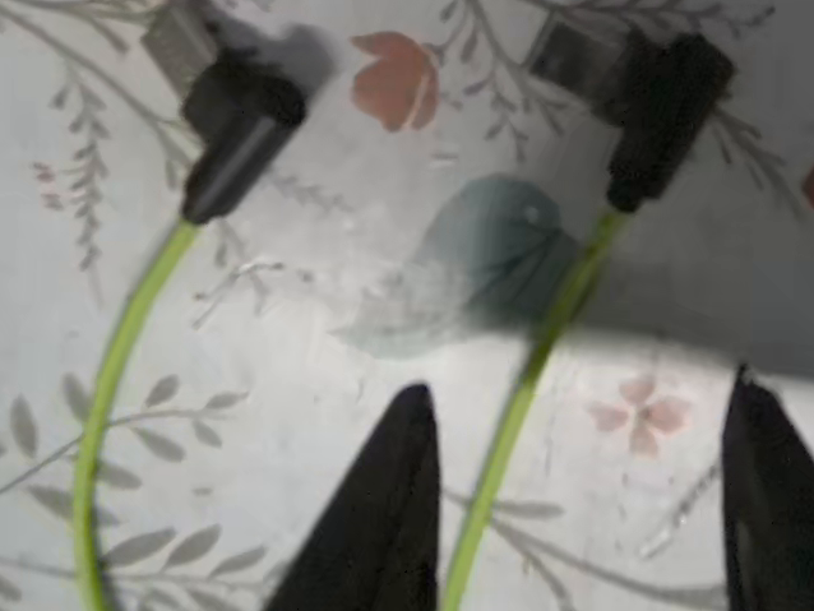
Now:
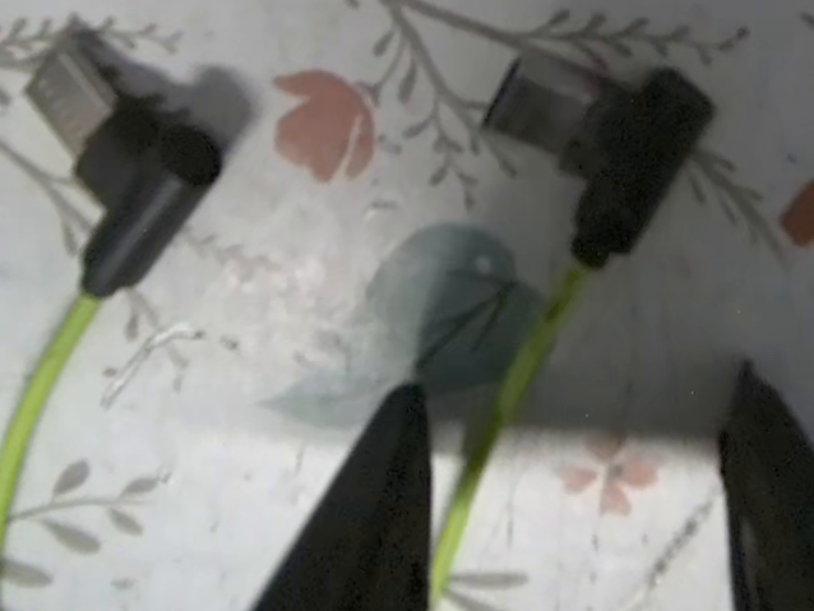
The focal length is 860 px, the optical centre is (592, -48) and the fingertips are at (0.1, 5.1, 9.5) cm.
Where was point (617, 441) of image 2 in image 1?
[647, 385]
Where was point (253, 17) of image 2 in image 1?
out of view
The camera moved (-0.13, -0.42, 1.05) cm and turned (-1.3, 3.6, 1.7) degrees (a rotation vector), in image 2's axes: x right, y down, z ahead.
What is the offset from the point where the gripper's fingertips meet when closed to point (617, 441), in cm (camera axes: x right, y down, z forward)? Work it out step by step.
Same point in image 1: (647, 385)
Lens distortion: small
With the camera's turn undone = (647, 385) rotated by (1.3, -3.6, -1.7) degrees = (605, 359)
Shift in y = 359 − 441 = -82 px
Pixels from centre = 359 − (-48) = 407 px
Depth = (focal length × move down − pixels from centre × move ahead) ÷ shift = (860 × (-0.42) − 407 × 1.05) ÷ (-82) = (-361.2 − 427.35) ÷ (-82) = -788.55 ÷ (-82) = 9.6 cm
Right of the camera ≈ 0.3 cm
Down from the camera ≈ 5.1 cm
From the fingertips = (right, down, depth) − fingertips = (0.3, 5.1, 9.6) − (0.1, 5.1, 9.5) = (0.2, 0.0, 0.1) cm
Between the fingers? yes
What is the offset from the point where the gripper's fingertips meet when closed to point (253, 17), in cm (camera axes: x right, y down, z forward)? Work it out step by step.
Same point in image 1: out of view, so can't triangulate
Depth ≈ 8.9 cm
Right of the camera = (x − centre x) × depth ÷ focal length = (253 − 592) × 8.9 ÷ 860 = -3.5 cm
Down from the camera = (y − centre y) × depth ÷ focal length = (17 − (-48)) × 8.9 ÷ 860 = 0.7 cm
From the fingertips = (right, down, depth) − fingertips = (-3.5, 0.7, 8.9) − (0.1, 5.1, 9.5) = (-3.6, -4.4, -0.6) cm
Between the fingers? no
